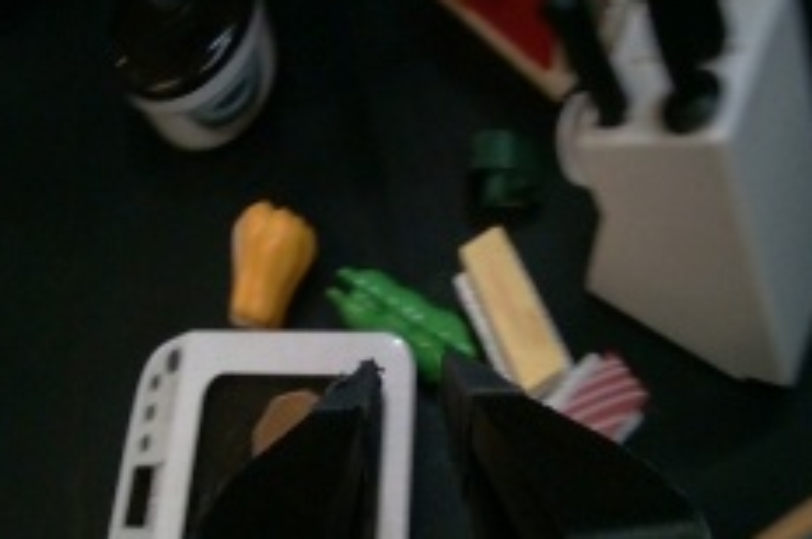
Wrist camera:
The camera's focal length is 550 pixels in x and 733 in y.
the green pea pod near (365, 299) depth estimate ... 33cm
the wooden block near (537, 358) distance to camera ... 30cm
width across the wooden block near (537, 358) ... 3cm
